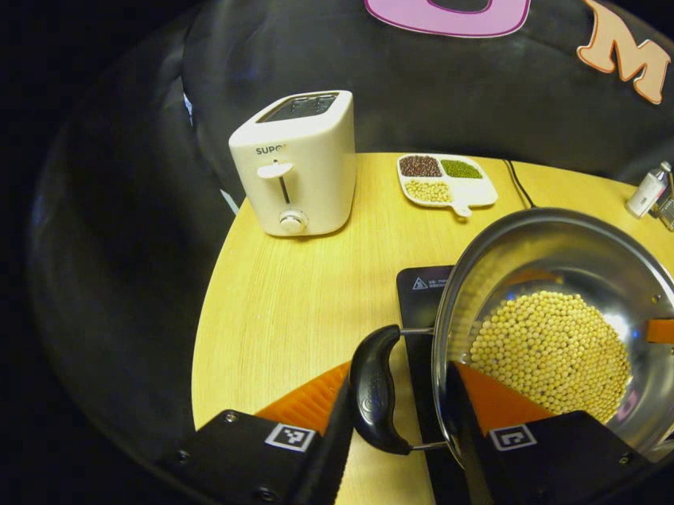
### Where along the depth axis is the surface at (414, 405), counting from the camera?
Options: 19 inches | 4 inches | 11 inches | 7 inches
7 inches

### What's the camera's distance to the surface at (247, 152)?
Options: 9 inches | 5 inches
9 inches

### From this vantage point, how far off is the surface at (324, 228)?
Options: 7 inches | 12 inches | 4 inches
12 inches

### What distance is the surface at (574, 303) from the camera at?
Options: 6 inches | 13 inches | 3 inches
6 inches

### the surface at (310, 324) vs the surface at (212, 149), which is further away
Options: the surface at (212, 149) | the surface at (310, 324)
the surface at (212, 149)

